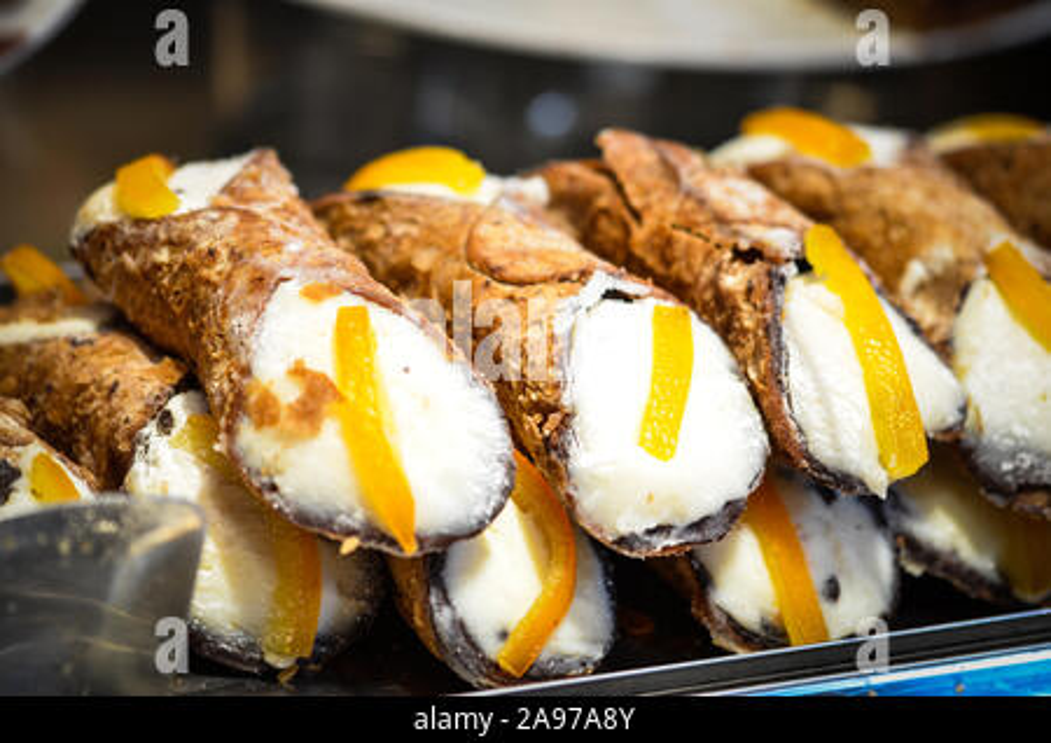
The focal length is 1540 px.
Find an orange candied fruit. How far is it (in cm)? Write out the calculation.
Location: (874, 353)
Endpoints: (825, 225), (916, 470)
Span in the image = √((916 − 825)² + (470 − 225)²) = 261 px
Physical span ≈ 5.3 cm
Distance from the camera = focal length × physical span / span in the image = 1540 × 5.3 / 261 = 31.3 cm
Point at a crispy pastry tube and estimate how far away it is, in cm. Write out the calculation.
Location: (573, 360)
Endpoints: (363, 192), (736, 515)
Span in the image = √((736 − 363)² + (515 − 192)²) = 493 px
Physical span ≈ 9.7 cm
Distance from the camera = focal length × physical span / span in the image = 1540 × 9.7 / 493 = 30.3 cm
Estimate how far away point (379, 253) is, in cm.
34.6
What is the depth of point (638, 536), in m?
0.29
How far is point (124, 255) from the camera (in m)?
0.33
